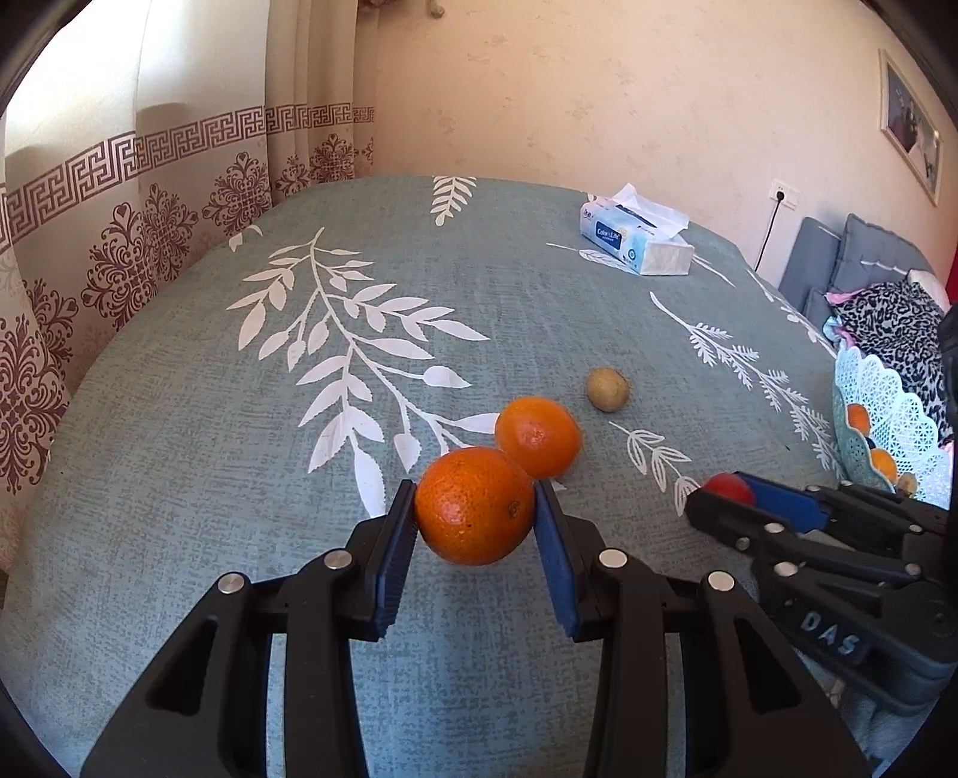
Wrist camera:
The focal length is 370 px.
**Question:** How broad is the small brownish fruit located at (606, 389)? Roughly is fine.
**Answer:** 28mm.

